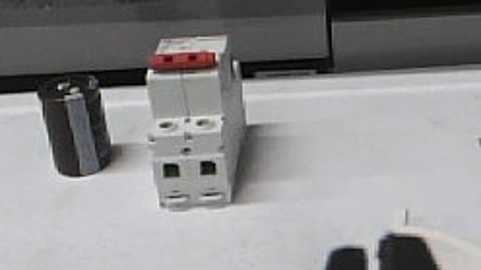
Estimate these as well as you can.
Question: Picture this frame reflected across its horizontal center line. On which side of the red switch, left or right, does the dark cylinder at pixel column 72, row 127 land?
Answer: left

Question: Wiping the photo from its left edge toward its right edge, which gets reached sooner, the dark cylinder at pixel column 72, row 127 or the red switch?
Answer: the dark cylinder

